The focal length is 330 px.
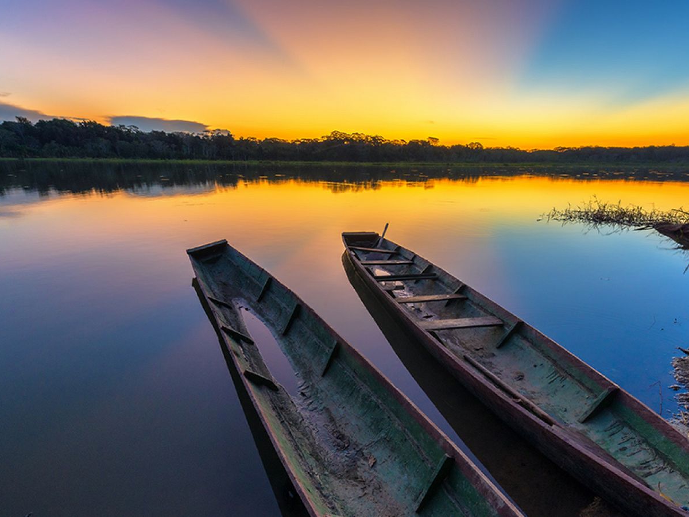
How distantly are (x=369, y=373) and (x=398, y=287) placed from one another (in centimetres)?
401

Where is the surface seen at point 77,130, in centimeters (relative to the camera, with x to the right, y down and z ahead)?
(-5364, -2575, 6880)

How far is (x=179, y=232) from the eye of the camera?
506 inches

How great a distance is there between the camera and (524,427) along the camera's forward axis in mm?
3262

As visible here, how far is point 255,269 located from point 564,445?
6.15 metres

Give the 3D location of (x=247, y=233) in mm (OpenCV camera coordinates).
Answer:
(-3816, -987, 13340)

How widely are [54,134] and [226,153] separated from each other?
31217 millimetres

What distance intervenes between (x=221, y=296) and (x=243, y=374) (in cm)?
344

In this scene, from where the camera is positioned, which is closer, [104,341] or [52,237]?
[104,341]

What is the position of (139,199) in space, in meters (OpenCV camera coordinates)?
(-12.03, -3.46, 19.95)

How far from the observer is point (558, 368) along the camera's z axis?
4.08 metres

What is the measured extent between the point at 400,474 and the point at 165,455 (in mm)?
2475

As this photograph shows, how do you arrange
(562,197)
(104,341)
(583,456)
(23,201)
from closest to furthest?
(583,456) < (104,341) < (23,201) < (562,197)

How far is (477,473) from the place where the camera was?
2339mm

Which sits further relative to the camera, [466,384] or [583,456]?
[466,384]

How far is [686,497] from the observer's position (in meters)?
2.51

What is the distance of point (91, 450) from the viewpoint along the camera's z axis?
11.8 feet

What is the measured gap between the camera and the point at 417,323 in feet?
16.8

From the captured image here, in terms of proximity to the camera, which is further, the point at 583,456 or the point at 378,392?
the point at 378,392

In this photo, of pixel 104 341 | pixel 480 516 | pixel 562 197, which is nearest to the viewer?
pixel 480 516

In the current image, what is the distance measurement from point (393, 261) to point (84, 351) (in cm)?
622

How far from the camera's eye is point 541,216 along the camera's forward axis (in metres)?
17.3

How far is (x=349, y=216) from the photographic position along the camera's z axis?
56.2ft
